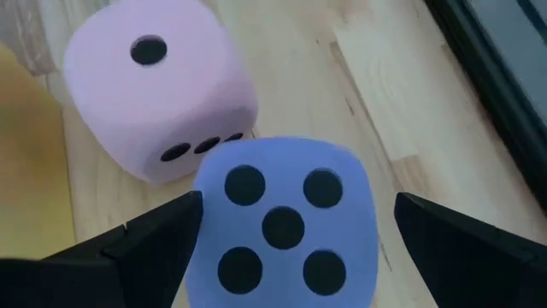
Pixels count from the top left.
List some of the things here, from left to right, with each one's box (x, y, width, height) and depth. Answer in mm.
1. yellow object: [0, 44, 75, 214]; 145 mm
2. pink die: [64, 0, 193, 184]; 126 mm
3. blue die: [185, 138, 193, 170]; 110 mm
4. black plastic tray: [425, 0, 122, 213]; 224 mm

